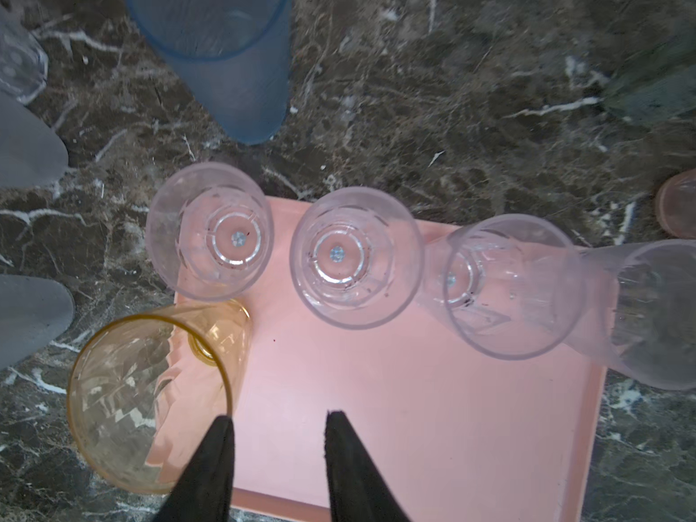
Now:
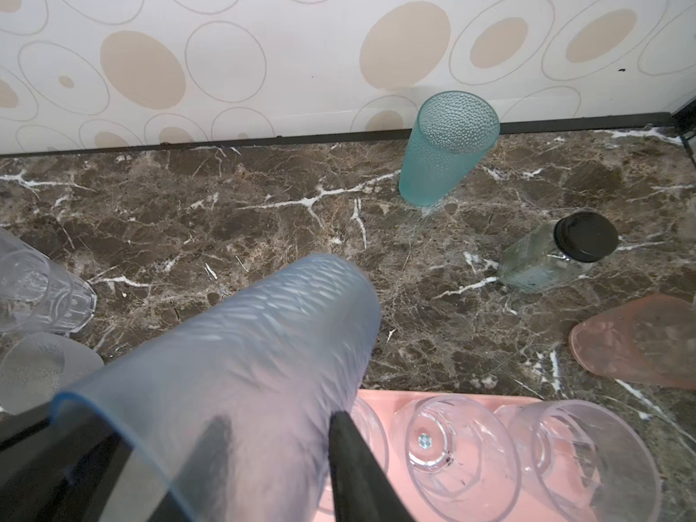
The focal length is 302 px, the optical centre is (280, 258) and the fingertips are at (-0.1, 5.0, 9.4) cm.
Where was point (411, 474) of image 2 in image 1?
[432, 309]
